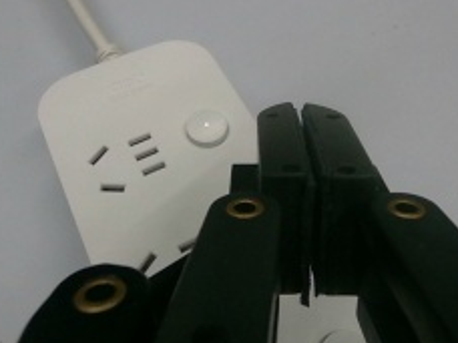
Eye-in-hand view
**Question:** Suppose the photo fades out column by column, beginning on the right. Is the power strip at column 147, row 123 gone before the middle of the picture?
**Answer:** no

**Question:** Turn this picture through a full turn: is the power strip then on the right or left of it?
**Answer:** left

